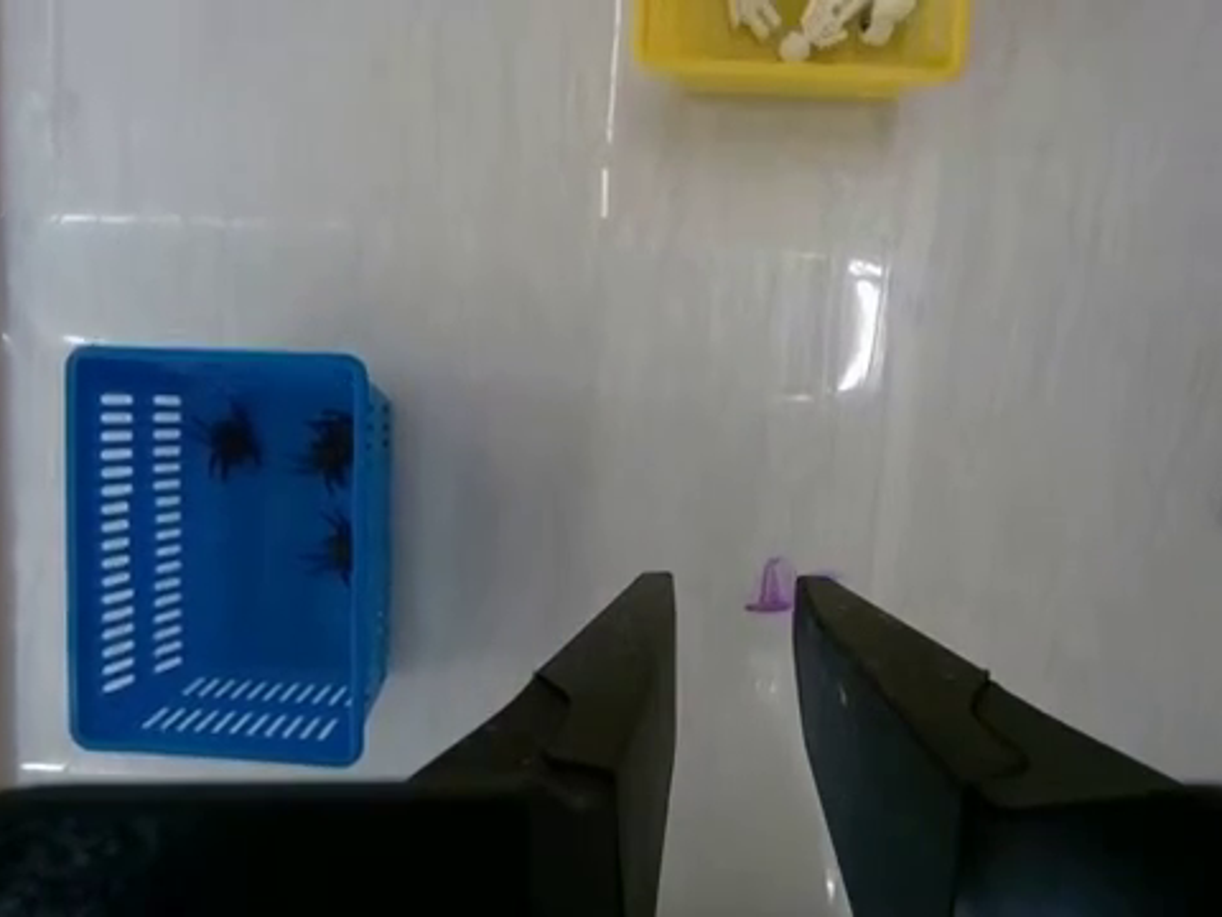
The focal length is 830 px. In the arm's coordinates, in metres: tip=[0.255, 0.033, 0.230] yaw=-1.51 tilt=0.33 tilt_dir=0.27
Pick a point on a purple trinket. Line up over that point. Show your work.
Purple trinket: at (770, 592)
Where the gripper would land: (729, 495)
Gap right in the image ≈ 0.018 m
Gap up in the image ≈ -0.041 m
Image right, in the arm's axes = (cos(yaw), sin(yaw)) = (cos(-1.51), sin(-1.51)) = (0.061, -0.998)
Image up, in the arm's axes = (-sin(yaw), cos(yaw)) = (0.998, 0.061)
Move = gap right × image right + gap up × image up = 0.018 × (0.061, -0.998) + (-0.041) × (0.998, 0.061) = (-0.040, -0.020) m
Target = tip + move = (0.255, 0.033) + (-0.040, -0.020) = (0.215, 0.013) m
Distance to move = √((-0.040)² + (-0.020)²) = 0.045 m
Already lined up (within 0.02 m)? 0.045 ≥ 0.02, so no
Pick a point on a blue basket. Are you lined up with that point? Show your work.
Blue basket: at (108, 551)
Where the gripper would land: (729, 495)
Gap right in the image ≈ -0.239 m
Gap up in the image ≈ -0.019 m
Image right, in the arm's axes = (cos(yaw), sin(yaw)) = (cos(-1.51), sin(-1.51)) = (0.061, -0.998)
Image up, in the arm's axes = (-sin(yaw), cos(yaw)) = (0.998, 0.061)
Move = gap right × image right + gap up × image up = -0.239 × (0.061, -0.998) + (-0.019) × (0.998, 0.061) = (-0.034, 0.237) m
Target = tip + move = (0.255, 0.033) + (-0.034, 0.237) = (0.221, 0.270) m
Distance to move = √((-0.034)² + 0.237²) = 0.239 m
Lined up (within 0.02 m)? 0.239 ≥ 0.02, so no
